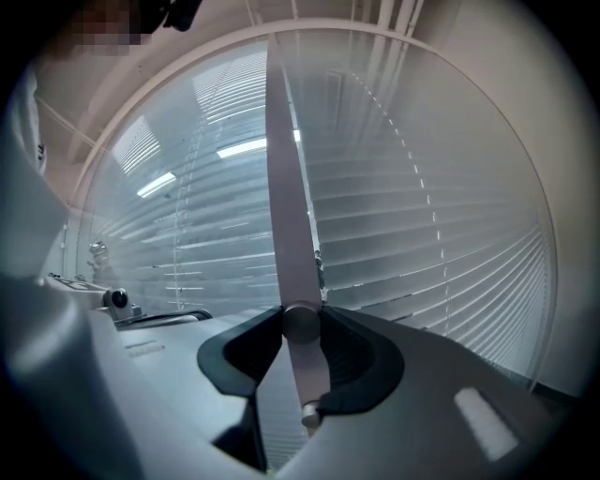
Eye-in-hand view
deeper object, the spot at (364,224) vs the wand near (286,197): the spot at (364,224)
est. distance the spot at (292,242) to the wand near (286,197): 3.8 centimetres
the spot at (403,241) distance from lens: 14.8 centimetres
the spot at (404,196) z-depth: 15.9 centimetres
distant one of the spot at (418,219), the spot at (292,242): the spot at (418,219)
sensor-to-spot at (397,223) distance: 15.3 centimetres
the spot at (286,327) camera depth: 9.5 centimetres
